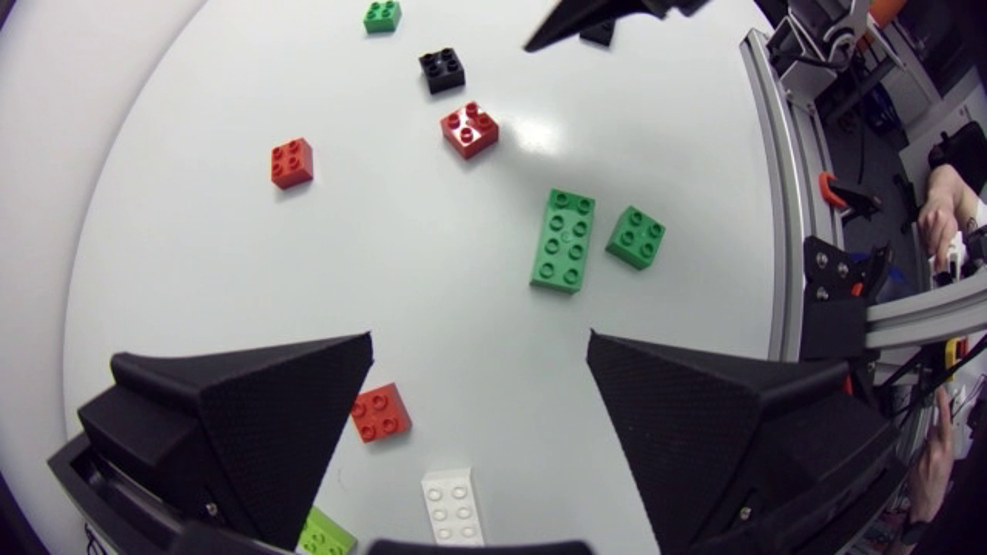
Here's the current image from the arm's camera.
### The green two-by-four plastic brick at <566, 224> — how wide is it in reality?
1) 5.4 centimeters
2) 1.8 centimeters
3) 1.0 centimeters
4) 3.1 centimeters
4)

